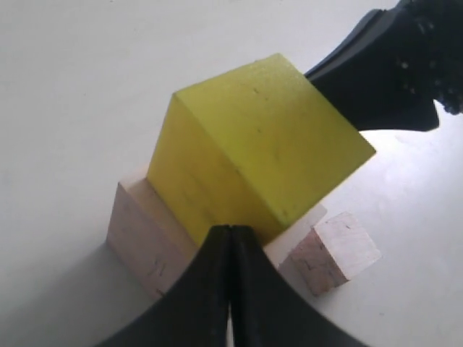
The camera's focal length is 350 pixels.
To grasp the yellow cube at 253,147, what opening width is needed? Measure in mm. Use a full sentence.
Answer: Side to side, the width of the yellow cube at 253,147 is about 58 millimetres.
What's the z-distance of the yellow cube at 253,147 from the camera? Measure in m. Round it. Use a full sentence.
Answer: From the viewpoint of this photo, the yellow cube at 253,147 is 0.12 metres away.
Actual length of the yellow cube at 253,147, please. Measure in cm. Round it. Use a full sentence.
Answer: The overall length of the yellow cube at 253,147 works out to 8 centimetres.
